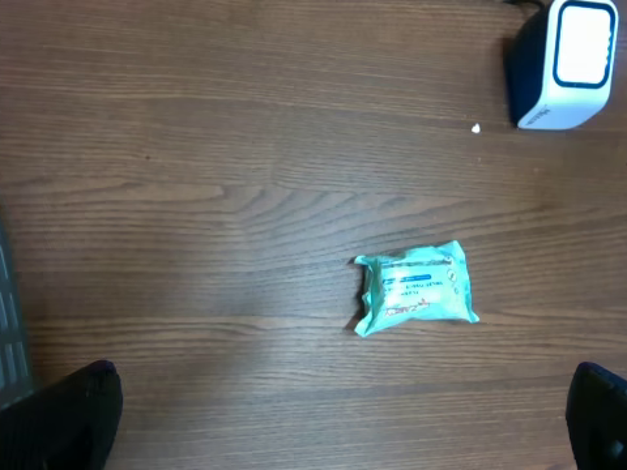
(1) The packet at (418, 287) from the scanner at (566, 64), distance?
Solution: 283 millimetres
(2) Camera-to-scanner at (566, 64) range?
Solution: 424 millimetres
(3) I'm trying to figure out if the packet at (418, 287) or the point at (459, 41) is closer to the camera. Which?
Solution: The packet at (418, 287)
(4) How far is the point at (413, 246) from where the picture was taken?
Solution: 440 millimetres
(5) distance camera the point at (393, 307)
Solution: 383 millimetres
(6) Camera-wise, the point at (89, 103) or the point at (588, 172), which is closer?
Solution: The point at (89, 103)
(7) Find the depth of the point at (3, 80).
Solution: 394 millimetres
